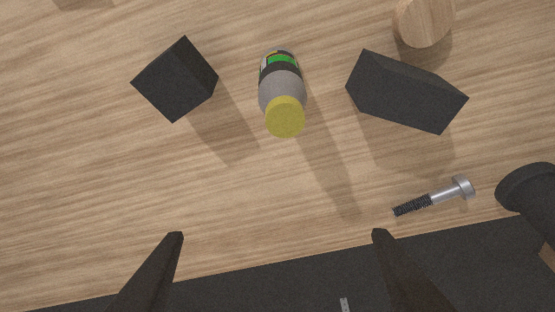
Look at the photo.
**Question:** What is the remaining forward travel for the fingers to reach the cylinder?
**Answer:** 204 mm.

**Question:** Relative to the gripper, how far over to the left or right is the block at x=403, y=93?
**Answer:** Right by 122 mm.

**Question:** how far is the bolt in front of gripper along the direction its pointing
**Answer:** 199 mm.

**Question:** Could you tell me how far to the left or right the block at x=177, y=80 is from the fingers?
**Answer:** Left by 91 mm.

